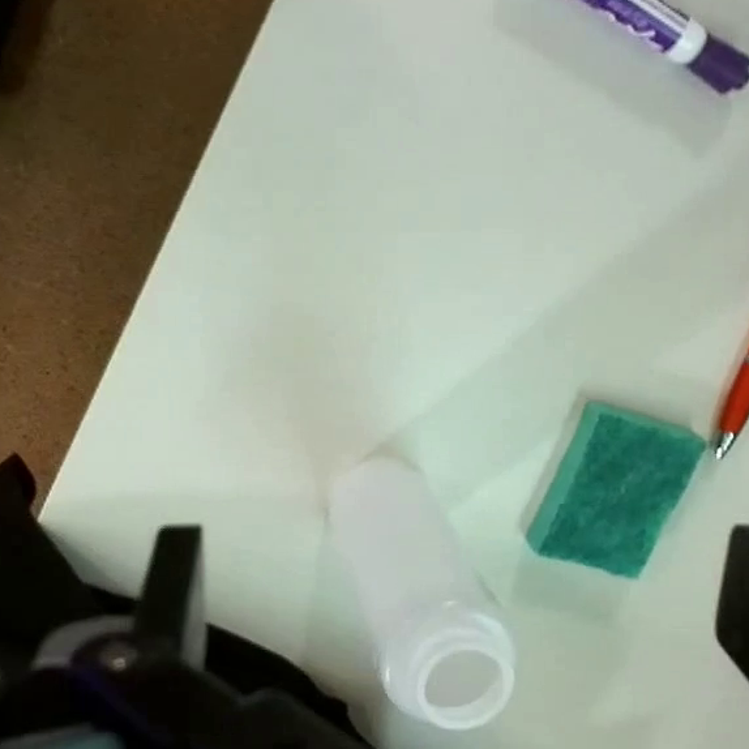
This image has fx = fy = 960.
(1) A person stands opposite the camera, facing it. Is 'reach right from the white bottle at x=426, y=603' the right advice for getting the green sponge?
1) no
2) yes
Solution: 1
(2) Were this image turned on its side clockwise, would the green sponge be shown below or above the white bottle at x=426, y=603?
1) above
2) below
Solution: 2
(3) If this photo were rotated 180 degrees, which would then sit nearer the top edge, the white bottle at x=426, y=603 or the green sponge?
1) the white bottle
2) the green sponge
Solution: 1
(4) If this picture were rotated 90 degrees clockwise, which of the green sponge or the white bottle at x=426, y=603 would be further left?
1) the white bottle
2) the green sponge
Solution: 1
